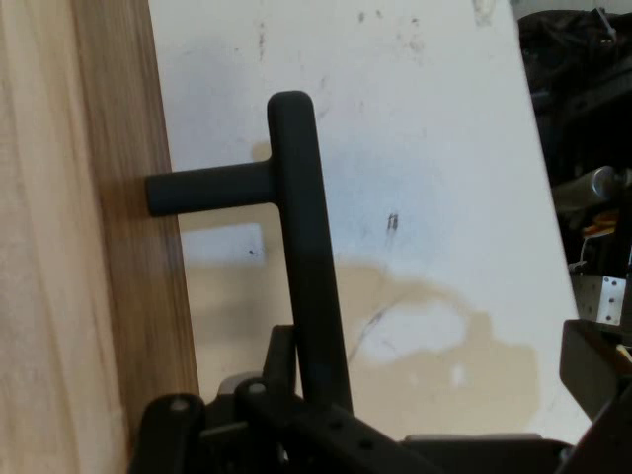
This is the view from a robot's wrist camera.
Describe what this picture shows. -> A black T-shaped bar handle sticks out from a wooden panel above a marked white surface, with dark gripper parts at the bottom and assorted equipment at the right.
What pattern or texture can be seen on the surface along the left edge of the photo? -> It has a wood grain pattern with lines running along its length.
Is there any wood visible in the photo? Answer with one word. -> Yes
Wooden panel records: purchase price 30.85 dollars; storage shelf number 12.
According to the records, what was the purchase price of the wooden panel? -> 30.85 dollars
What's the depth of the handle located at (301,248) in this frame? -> Roughly 18.3 cm
